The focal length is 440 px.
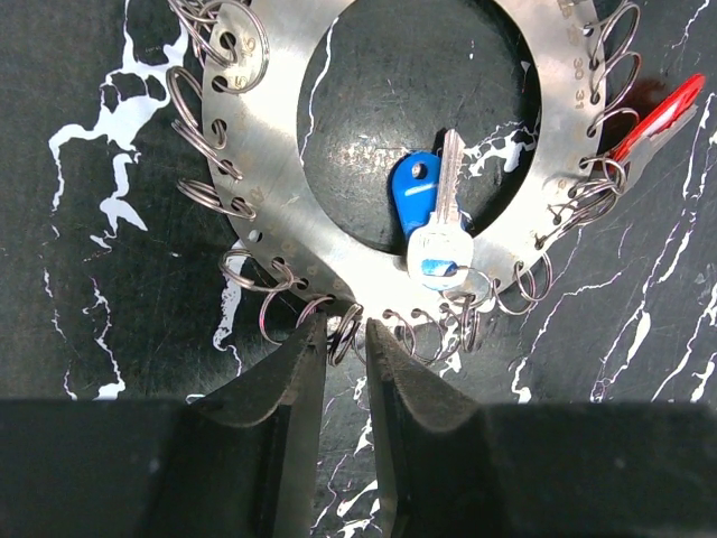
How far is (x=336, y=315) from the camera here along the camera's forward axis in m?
0.16

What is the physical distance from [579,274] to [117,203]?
0.18m

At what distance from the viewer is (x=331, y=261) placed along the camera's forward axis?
0.15 metres

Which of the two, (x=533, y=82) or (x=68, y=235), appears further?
(x=533, y=82)

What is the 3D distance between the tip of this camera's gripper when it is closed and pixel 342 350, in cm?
1.5

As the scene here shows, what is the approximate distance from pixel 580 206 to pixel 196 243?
5.74 inches

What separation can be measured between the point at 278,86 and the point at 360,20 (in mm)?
33

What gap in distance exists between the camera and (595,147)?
0.16 m

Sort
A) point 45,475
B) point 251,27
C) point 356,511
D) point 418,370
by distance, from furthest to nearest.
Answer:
point 356,511, point 251,27, point 418,370, point 45,475

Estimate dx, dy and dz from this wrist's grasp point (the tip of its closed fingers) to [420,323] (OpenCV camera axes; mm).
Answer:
(29, 1, 20)

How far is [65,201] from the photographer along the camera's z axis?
4.79 inches

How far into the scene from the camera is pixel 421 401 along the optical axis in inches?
3.05

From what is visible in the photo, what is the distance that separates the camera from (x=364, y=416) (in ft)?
0.59

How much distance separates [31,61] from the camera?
11.0cm

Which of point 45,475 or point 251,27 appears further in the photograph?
point 251,27

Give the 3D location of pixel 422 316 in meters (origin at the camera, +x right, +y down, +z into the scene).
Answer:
(0.028, 0.017, 0.168)

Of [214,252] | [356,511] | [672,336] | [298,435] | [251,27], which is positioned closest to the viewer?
[298,435]

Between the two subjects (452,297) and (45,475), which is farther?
(452,297)

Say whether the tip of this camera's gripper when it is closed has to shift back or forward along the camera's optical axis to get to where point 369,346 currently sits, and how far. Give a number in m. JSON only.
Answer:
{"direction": "back", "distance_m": 0.032}

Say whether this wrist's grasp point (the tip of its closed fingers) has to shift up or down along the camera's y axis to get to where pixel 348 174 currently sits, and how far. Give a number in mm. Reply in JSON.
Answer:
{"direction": "up", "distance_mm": 51}

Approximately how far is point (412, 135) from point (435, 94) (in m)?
0.01

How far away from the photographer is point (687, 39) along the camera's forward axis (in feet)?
0.56

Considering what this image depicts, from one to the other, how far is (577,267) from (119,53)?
185mm

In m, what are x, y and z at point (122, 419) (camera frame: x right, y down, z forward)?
(-0.017, 0.011, 0.033)

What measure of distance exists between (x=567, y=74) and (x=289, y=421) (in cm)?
15.2

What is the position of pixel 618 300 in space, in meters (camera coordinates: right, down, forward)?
(0.126, 0.013, 0.204)

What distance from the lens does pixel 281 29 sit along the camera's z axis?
0.12m
